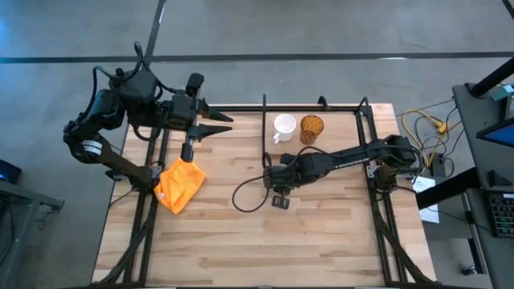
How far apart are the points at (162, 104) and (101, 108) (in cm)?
11.1
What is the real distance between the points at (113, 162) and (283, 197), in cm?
52.8
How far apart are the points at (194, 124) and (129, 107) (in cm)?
12.8
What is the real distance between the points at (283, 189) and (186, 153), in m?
0.43
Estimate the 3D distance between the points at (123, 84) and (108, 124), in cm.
10.6
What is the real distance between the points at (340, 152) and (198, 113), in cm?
37.9
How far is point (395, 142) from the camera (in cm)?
68.6
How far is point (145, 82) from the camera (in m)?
0.45
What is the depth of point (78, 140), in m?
0.61
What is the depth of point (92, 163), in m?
0.69
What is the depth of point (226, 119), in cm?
54.9
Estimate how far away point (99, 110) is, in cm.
48.6
